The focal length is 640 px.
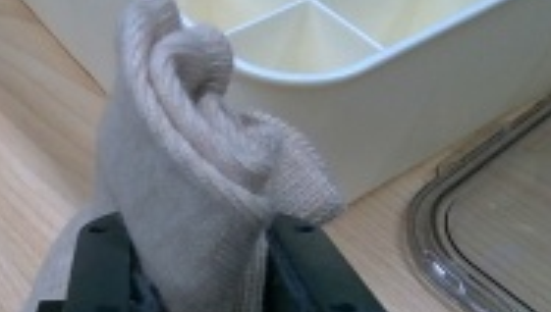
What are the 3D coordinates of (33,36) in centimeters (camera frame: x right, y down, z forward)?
(-11.2, -5.6, 28.9)

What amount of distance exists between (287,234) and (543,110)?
0.213m

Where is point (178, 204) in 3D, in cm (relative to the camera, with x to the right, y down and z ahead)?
(-1.4, 0.7, 8.8)

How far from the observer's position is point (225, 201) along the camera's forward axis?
0.284 ft

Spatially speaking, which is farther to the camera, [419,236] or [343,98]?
[419,236]

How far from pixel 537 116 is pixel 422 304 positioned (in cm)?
10.2

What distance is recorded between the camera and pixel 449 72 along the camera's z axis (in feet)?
0.679

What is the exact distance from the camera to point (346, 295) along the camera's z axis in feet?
0.256

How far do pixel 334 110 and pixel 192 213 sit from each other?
0.095m

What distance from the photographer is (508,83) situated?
249mm

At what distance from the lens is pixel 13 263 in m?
0.204

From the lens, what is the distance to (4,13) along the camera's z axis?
0.298m

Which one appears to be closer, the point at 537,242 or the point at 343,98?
the point at 343,98

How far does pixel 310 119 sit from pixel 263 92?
0.016 m

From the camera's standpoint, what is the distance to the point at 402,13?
0.932 ft

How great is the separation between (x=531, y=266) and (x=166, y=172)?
0.572ft

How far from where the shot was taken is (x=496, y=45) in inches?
8.50

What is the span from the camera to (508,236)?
0.775 ft

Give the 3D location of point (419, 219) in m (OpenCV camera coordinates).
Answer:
(0.048, 0.022, 0.234)

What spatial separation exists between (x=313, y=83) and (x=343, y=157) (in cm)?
4.2
